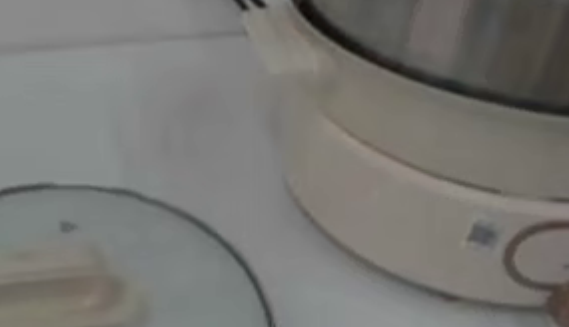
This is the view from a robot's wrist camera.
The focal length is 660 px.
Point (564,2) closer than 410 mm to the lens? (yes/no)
Yes.
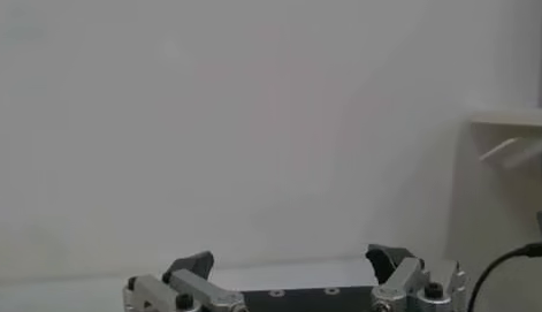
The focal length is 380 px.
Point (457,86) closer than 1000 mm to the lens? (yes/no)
Yes.
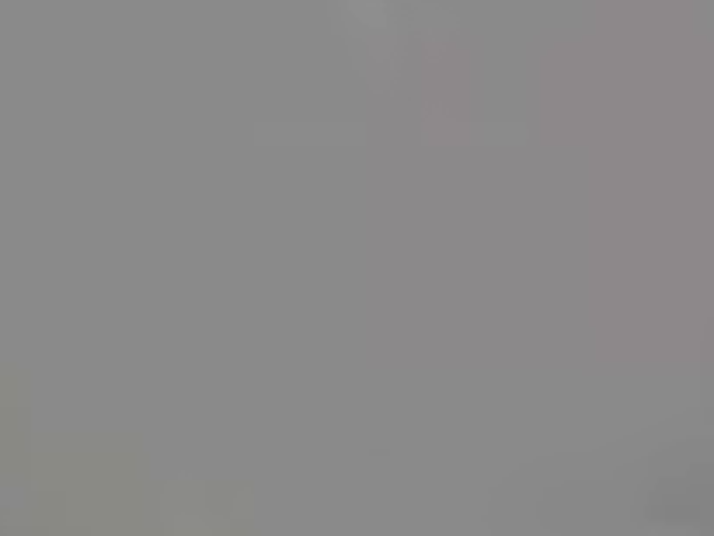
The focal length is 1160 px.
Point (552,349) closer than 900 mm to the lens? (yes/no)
Yes.
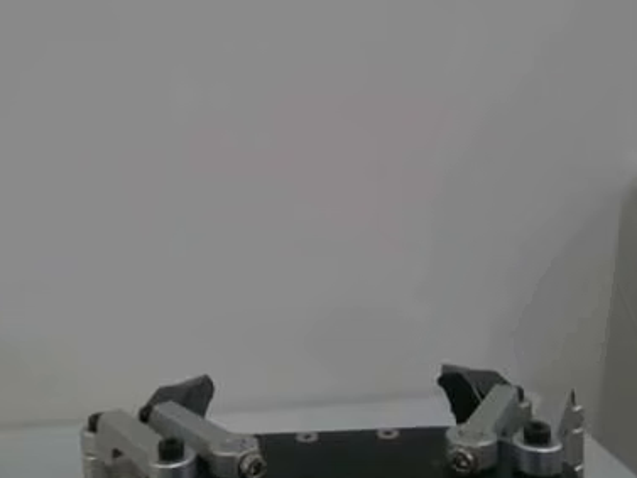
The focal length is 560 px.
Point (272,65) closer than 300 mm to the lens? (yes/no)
No.
